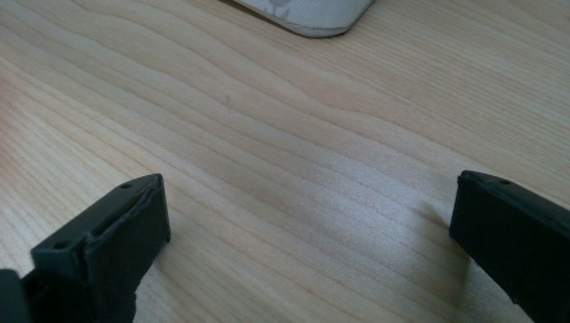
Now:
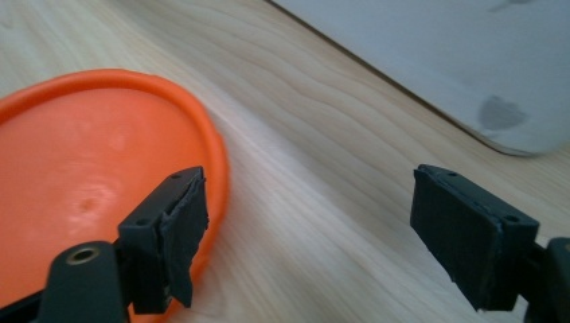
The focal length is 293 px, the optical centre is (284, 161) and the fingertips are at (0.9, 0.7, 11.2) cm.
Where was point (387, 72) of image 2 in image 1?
out of view
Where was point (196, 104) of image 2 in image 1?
out of view
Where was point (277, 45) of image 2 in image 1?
out of view
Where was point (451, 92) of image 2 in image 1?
out of view
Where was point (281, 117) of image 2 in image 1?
[59, 36]
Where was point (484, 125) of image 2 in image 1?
[272, 3]
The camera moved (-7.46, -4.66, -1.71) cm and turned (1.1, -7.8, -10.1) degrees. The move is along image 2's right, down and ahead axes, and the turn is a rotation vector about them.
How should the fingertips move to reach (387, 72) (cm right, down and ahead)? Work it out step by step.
Match in image 1: out of view, so can't triangulate
Depth ~ 17.0 cm
Right of the camera = (x - centre x) * depth / focal length = (387 - 284) * 17.0 / 293 = 6.0 cm
Down from the camera = (y - centre y) * depth / focal length = (72 - 161) * 17.0 / 293 = -5.2 cm
Offset = (right, down, depth) - fingertips = (6.0, -5.2, 17.0) - (0.9, 0.7, 11.2) = (5.1, -5.9, 5.8) cm
Would closing now pinch that exact spot? no
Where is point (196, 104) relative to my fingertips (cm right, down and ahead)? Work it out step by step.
Match in image 1: out of view, so can't triangulate
Depth ~ 15.9 cm
Right of the camera = (x - centre x) * depth / focal length = (196 - 284) * 15.9 / 293 = -4.8 cm
Down from the camera = (y - centre y) * depth / focal length = (104 - 161) * 15.9 / 293 = -3.1 cm
Offset = (right, down, depth) - fingertips = (-4.8, -3.1, 15.9) - (0.9, 0.7, 11.2) = (-5.7, -3.8, 4.7) cm
Would closing now pinch that exact spot? no
